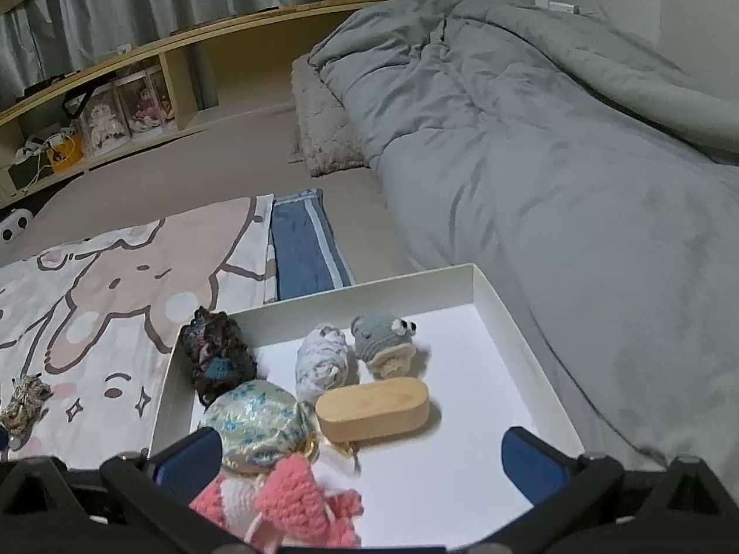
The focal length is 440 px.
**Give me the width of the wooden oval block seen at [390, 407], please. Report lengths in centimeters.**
4.6 centimeters.

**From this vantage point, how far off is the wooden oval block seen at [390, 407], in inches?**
13.2 inches.

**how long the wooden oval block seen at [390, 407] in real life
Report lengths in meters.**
0.088 meters.

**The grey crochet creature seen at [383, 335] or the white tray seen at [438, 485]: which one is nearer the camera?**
The white tray.

